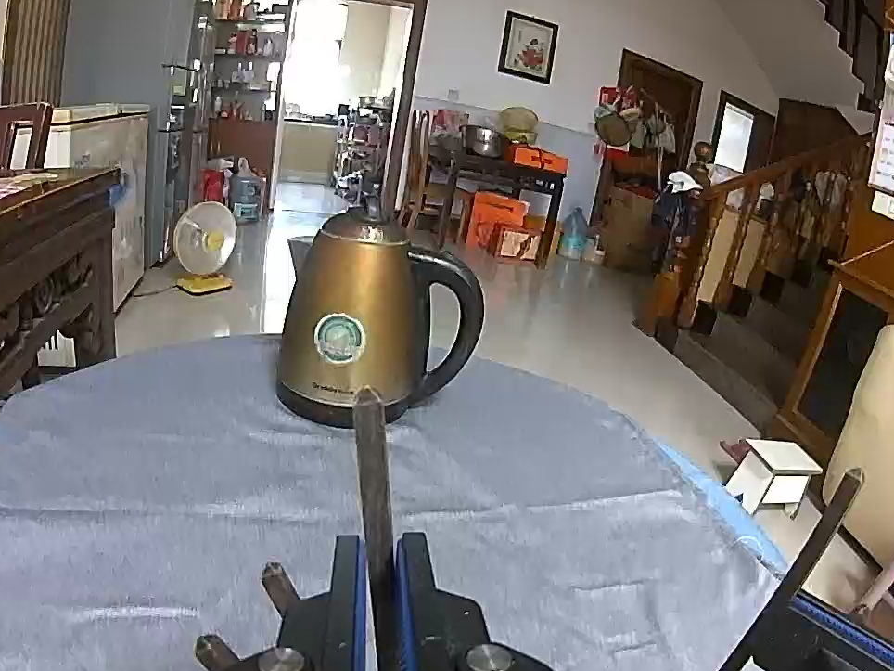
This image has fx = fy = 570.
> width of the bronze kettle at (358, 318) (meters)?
0.205m
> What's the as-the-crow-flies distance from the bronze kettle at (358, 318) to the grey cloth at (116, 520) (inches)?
11.8in
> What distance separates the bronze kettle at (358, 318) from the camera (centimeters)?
56.7cm
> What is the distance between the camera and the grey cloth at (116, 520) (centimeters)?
43.3cm
